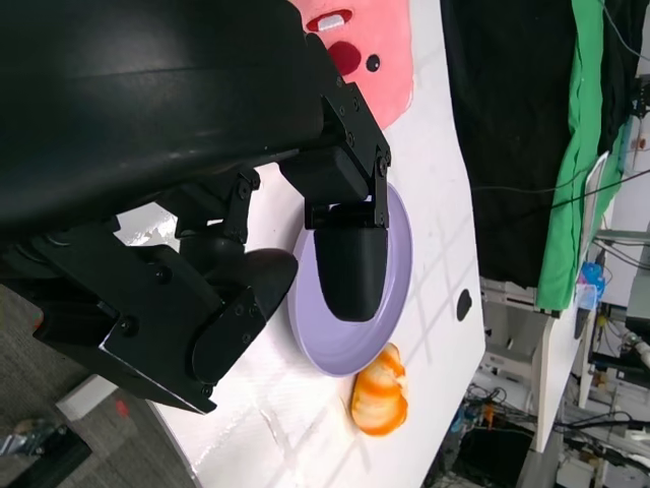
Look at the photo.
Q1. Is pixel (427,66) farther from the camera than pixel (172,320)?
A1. yes

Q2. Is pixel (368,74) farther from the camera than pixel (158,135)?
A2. yes

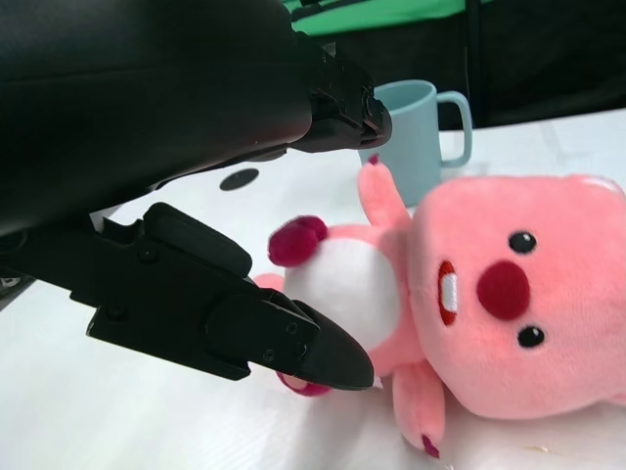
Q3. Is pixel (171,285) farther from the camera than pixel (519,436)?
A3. no

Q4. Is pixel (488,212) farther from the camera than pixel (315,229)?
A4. no

